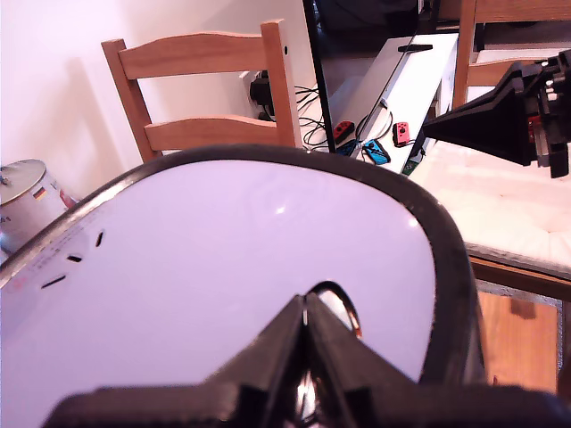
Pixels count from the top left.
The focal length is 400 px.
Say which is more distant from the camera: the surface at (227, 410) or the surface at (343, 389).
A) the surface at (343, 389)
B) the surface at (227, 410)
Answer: A
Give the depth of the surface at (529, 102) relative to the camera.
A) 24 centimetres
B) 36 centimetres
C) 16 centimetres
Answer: B
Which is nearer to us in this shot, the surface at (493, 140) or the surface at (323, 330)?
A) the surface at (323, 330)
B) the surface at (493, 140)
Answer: A
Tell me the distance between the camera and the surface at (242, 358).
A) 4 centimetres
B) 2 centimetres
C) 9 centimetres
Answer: C
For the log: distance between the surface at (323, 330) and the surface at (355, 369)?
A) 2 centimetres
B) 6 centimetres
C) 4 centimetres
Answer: A
